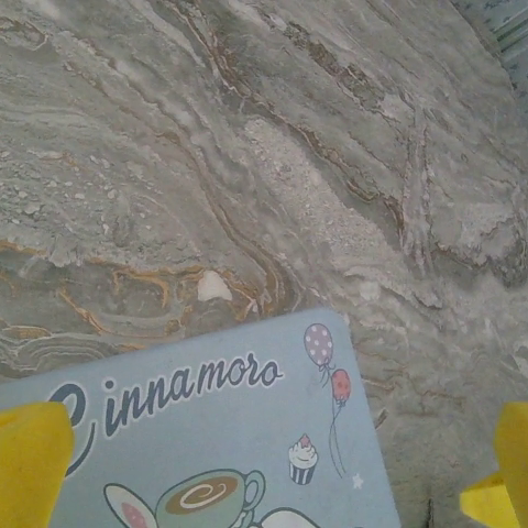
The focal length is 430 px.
Before grasping the tin @ column 194, row 440, does the gripper need to go left?
Answer:
Yes
Would the tin @ column 194, row 440 remain out ahead of the end effector after it moves 10 millimeters forward?
Answer:
Yes
